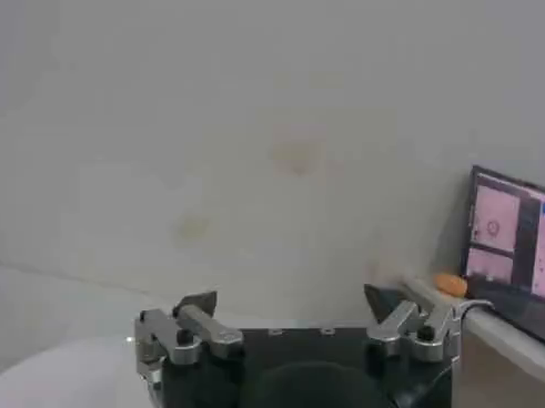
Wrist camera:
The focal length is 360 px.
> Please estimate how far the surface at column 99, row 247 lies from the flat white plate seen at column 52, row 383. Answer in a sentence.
They're about 293 millimeters apart.
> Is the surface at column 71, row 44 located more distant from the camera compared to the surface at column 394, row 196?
Nope.
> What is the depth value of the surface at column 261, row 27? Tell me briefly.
Estimated at 616 millimeters.
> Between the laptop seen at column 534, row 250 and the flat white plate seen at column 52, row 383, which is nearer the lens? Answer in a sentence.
The nearer one is the flat white plate.
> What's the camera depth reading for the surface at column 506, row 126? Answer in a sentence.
It's 725 millimeters away.
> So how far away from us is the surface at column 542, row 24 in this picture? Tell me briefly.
Approximately 701 millimeters.
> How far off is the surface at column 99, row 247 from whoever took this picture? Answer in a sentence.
I'd say 635 millimeters.
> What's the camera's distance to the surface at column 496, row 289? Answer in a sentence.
I'd estimate 681 millimeters.
